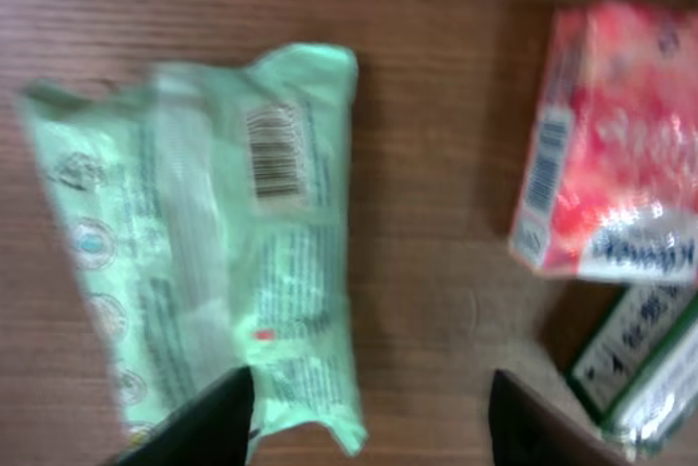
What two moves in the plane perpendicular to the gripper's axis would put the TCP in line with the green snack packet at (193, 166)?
39 mm to the left; 45 mm up
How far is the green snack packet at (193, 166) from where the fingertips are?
62 mm
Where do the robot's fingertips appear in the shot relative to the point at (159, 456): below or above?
above
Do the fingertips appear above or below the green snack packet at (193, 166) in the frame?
below
